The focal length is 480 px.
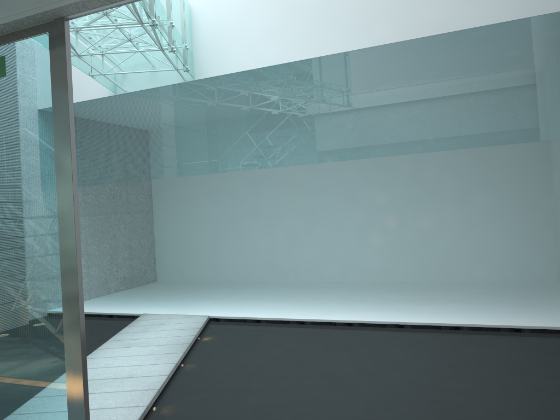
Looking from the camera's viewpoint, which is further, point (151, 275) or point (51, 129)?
point (151, 275)

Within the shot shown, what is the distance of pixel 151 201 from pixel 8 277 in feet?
20.6

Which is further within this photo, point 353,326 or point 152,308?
point 152,308

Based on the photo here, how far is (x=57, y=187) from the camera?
7.02ft

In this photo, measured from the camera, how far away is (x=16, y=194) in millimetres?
2239

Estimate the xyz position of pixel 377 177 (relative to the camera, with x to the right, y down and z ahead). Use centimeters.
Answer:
(140, -23, 697)

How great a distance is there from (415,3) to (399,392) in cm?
342

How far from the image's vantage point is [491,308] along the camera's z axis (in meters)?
4.90

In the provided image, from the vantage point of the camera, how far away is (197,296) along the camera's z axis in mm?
6717

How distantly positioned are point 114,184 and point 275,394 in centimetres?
537

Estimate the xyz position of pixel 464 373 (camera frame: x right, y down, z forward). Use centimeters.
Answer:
(126, 123, 330)

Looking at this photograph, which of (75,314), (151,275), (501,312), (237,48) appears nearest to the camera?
(75,314)

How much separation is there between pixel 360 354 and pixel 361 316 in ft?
3.47

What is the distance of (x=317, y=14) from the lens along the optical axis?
16.1 feet

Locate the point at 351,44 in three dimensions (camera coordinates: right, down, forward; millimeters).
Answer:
(703, -1464, 4774)

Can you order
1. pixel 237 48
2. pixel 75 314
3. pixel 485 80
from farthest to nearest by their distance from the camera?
1. pixel 237 48
2. pixel 485 80
3. pixel 75 314

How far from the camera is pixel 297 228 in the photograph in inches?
293

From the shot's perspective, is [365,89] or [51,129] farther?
[365,89]

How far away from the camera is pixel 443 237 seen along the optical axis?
6617mm

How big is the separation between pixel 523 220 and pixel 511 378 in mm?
3588

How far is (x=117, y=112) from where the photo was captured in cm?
590

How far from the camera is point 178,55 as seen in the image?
4641 millimetres

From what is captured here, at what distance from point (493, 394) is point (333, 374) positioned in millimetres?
1047
